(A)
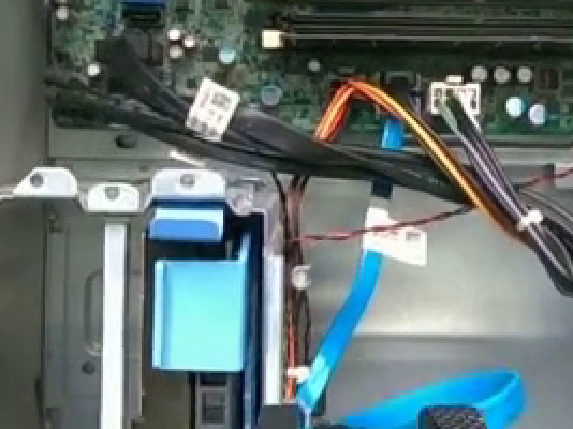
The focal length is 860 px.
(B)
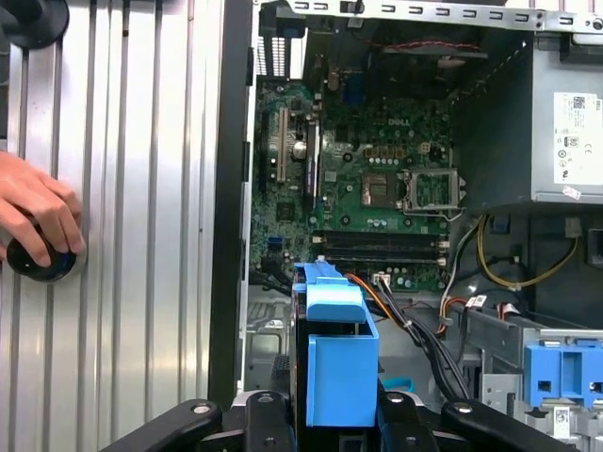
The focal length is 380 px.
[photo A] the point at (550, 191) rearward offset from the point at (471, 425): 198 mm
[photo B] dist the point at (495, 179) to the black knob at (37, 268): 485 mm
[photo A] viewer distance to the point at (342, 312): 294 mm
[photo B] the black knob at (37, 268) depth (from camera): 399 mm
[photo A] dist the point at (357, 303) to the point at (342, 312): 6 mm
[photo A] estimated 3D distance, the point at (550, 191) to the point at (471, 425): 218 mm
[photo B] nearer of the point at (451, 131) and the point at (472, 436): The point at (472, 436)
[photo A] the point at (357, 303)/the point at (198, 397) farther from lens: The point at (357, 303)
